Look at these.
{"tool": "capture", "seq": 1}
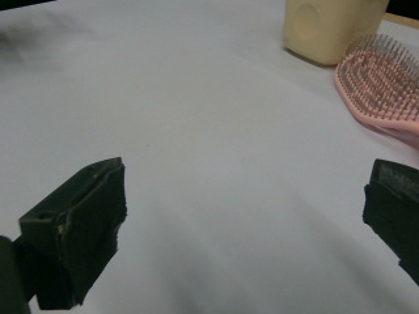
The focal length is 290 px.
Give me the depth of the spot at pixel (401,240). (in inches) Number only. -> 3.1
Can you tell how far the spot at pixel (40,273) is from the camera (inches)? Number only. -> 2.5
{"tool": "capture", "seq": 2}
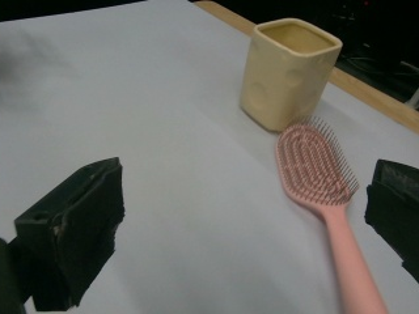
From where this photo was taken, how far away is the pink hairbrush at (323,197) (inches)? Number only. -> 10.8
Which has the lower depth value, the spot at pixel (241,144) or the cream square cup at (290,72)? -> cream square cup at (290,72)
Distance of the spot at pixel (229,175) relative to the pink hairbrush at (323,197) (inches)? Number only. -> 3.8
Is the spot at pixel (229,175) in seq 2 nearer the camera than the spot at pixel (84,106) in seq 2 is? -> yes
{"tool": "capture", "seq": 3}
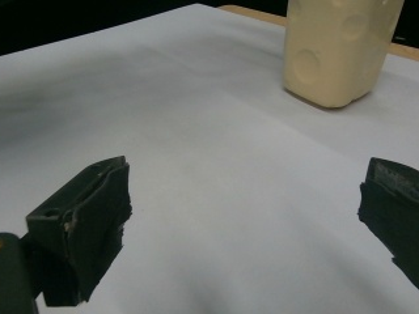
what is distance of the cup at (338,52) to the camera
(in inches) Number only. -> 9.7
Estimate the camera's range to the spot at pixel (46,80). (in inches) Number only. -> 15.8
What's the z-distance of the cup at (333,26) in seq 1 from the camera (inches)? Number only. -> 10.5
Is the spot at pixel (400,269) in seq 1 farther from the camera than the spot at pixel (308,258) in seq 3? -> no
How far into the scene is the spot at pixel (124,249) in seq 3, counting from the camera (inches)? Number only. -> 7.5
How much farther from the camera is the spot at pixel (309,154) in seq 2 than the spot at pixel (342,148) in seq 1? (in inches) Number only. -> 4.2
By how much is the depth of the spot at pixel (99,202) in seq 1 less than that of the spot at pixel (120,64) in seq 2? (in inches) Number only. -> 14.3
